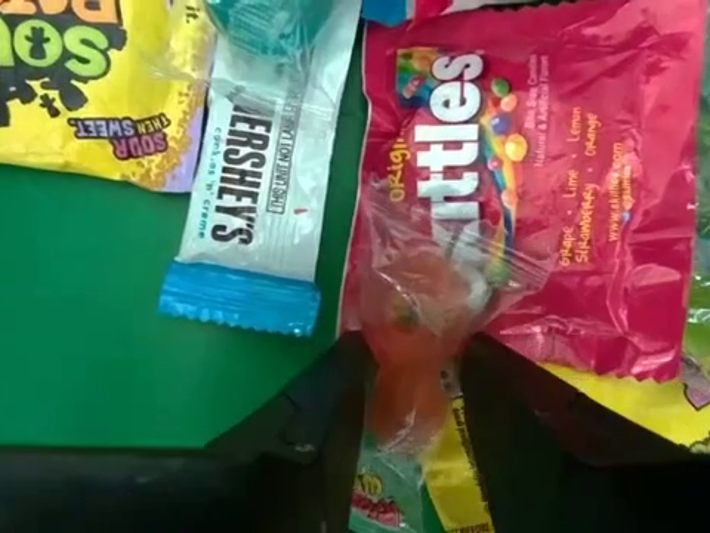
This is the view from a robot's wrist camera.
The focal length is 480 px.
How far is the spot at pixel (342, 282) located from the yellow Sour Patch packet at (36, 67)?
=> 78 millimeters
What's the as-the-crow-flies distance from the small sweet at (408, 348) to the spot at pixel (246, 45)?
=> 73 millimeters
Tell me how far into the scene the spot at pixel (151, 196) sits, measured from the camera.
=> 107 millimeters
